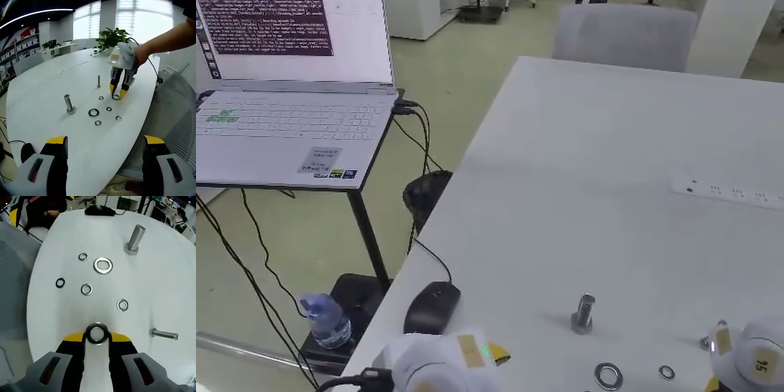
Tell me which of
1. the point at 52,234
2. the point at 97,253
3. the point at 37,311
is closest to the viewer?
the point at 37,311

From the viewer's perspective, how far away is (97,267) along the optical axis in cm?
14.9

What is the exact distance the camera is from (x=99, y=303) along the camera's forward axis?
134mm

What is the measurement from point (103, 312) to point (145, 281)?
99 mm

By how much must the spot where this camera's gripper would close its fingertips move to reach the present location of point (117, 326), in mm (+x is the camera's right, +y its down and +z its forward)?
(33, -15, 1)

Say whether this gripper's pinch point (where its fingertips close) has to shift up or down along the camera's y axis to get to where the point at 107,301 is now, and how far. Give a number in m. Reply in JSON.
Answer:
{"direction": "up", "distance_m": 0.052}

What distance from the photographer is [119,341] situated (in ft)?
0.27

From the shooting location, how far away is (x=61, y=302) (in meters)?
0.13

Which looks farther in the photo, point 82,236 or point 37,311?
point 82,236

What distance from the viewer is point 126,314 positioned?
130 millimetres

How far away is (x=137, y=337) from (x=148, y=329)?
0.03 metres

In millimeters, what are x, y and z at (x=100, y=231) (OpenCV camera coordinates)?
(10, -162, 181)

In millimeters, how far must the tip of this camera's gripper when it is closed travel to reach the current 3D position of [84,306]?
49

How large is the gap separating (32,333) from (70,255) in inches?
6.74

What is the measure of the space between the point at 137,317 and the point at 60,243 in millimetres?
224

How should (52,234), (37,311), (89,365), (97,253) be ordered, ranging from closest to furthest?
(89,365)
(37,311)
(97,253)
(52,234)

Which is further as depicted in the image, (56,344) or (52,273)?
(52,273)

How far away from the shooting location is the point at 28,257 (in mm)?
153

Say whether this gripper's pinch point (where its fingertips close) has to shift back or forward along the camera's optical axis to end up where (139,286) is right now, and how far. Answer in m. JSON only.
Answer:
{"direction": "forward", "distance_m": 0.019}

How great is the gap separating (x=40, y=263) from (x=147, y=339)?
26.3cm

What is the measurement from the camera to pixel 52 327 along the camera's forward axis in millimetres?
122

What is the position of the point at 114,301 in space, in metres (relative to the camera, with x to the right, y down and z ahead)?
(0.026, 0.011, 0.135)

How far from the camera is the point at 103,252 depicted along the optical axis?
160 millimetres

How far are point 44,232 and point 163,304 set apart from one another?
939mm

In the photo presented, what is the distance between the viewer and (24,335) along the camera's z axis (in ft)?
0.39

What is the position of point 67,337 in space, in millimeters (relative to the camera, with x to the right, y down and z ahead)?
(-33, 48, 84)

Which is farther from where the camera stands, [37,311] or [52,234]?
[52,234]
